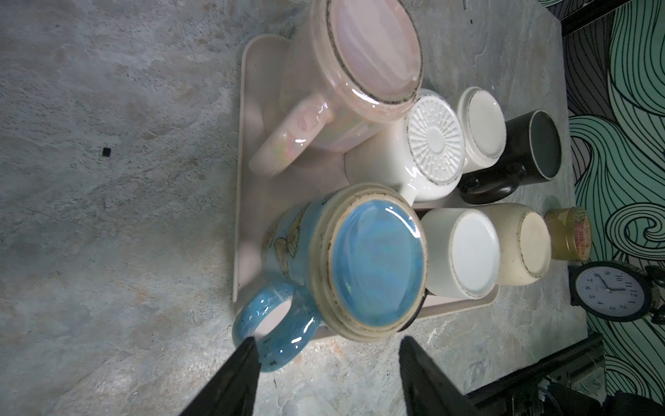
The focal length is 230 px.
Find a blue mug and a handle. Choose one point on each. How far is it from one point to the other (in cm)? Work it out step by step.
Blue mug: at (345, 247), depth: about 11.3 cm
Handle: at (301, 126), depth: about 13.3 cm
Offset in the image plane: about 6.6 cm
Depth offset = 13.3 - 11.3 = 2.0 cm
Straight-line distance = sqrt(offset in the image plane^2 + depth offset^2) = sqrt(6.6^2 + 2.0^2) = 6.9 cm
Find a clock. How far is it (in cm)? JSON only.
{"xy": [603, 280], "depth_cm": 45.3}
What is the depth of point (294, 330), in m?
0.122
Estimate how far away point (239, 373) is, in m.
0.075
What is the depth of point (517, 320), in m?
0.394
